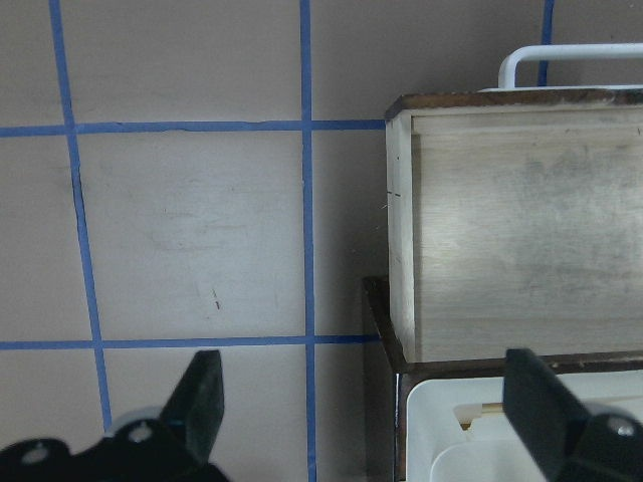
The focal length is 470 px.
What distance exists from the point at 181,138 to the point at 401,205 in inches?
9.54

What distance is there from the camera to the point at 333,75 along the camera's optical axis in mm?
459

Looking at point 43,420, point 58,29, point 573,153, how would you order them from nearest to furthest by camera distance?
point 573,153, point 58,29, point 43,420

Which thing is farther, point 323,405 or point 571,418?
point 323,405

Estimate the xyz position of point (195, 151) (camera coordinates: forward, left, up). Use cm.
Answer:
(47.1, 13.5, 8.9)

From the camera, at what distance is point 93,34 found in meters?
0.445

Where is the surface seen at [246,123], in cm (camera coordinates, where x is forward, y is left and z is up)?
(46.6, 8.2, 11.6)

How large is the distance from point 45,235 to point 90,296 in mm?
78

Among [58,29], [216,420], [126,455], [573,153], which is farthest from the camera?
[58,29]

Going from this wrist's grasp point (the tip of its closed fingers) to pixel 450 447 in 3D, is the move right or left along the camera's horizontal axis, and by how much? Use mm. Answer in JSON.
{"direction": "right", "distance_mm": 54}

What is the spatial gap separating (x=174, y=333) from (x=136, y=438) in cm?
44.0

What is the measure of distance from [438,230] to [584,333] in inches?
5.93

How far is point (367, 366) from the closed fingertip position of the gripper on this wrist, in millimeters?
353

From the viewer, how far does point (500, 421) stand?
0.270 metres

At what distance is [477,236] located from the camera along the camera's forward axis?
374 millimetres

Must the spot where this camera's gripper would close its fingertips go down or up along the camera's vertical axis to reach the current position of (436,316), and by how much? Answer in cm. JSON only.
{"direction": "down", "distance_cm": 2.4}

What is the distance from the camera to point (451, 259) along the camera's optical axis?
376 mm

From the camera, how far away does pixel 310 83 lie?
1.509ft

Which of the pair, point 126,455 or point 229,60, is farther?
point 229,60

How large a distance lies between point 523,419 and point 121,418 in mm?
519

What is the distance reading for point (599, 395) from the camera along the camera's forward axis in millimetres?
297

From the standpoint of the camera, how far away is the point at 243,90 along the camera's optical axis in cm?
46.0

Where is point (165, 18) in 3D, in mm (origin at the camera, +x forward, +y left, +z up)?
(444, 156, 209)

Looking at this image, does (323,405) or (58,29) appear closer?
(58,29)

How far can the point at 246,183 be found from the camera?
47.9cm

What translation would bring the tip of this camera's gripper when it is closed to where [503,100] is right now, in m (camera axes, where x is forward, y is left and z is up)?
(0.149, -0.103, 0.130)

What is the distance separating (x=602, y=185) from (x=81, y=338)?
0.527 meters
